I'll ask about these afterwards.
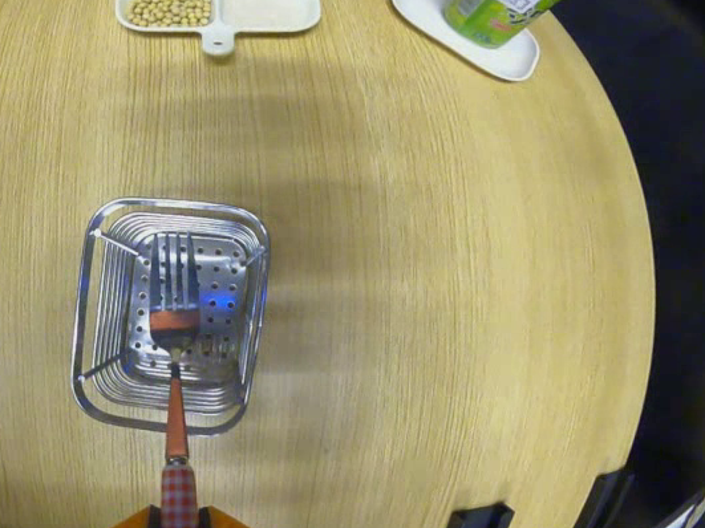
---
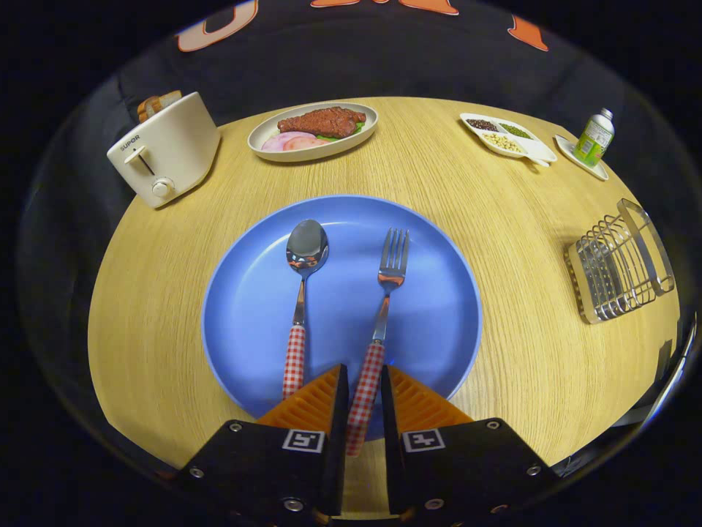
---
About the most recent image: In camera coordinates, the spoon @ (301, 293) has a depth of 18 cm.
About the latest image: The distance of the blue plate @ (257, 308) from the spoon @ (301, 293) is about 4 cm.
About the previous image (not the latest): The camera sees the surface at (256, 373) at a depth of 26 cm.
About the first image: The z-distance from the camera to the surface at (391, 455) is 28 cm.
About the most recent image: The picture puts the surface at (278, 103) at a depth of 48 cm.
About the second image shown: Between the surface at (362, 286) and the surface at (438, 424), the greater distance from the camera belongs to the surface at (362, 286).
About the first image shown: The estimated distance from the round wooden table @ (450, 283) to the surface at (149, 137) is 23 cm.
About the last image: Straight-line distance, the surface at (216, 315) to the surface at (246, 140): 37 cm.
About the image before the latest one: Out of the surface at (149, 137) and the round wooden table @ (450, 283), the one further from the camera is the round wooden table @ (450, 283).
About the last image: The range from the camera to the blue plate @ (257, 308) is 18 cm.
